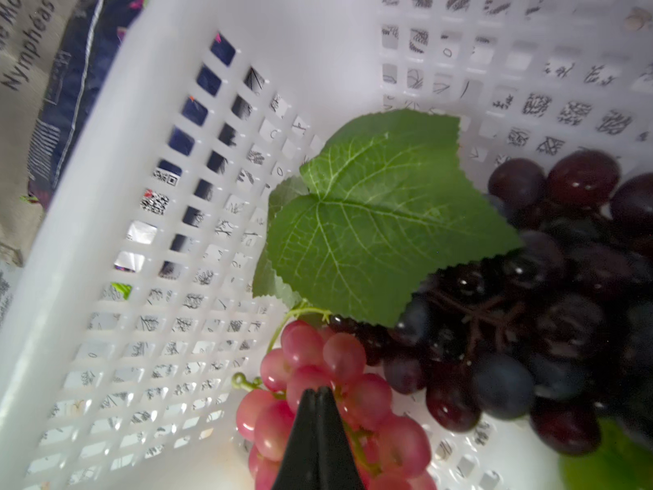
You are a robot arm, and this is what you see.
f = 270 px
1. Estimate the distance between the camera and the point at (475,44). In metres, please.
Roughly 0.090 metres
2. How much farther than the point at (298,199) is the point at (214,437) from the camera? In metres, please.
Roughly 0.044 metres
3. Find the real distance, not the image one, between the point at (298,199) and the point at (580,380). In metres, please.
Roughly 0.103 metres
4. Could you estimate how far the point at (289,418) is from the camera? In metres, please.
Roughly 0.089 metres
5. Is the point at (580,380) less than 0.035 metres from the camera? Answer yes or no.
No
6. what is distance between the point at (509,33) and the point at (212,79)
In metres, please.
Roughly 0.093 metres
